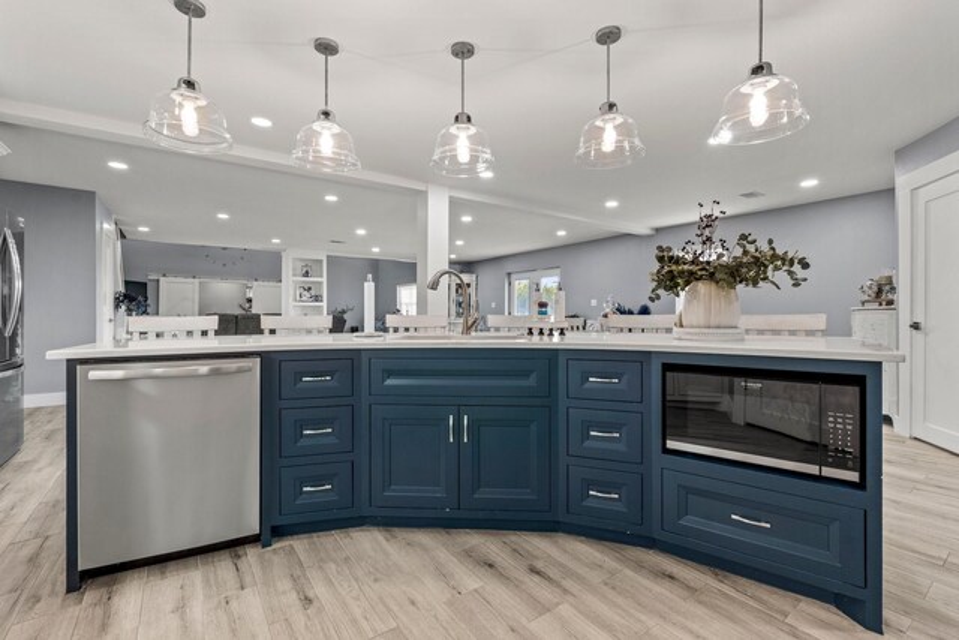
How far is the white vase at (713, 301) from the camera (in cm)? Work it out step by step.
Opposite edges: (678, 316), (740, 316)
Physical span ≈ 27.8 cm
Apparent span = 740 - 678 = 62 px
Focal length ≈ 440 px
Distance = focal length · physical span / apparent span = 440 · 27.8 / 62 = 197.3 cm
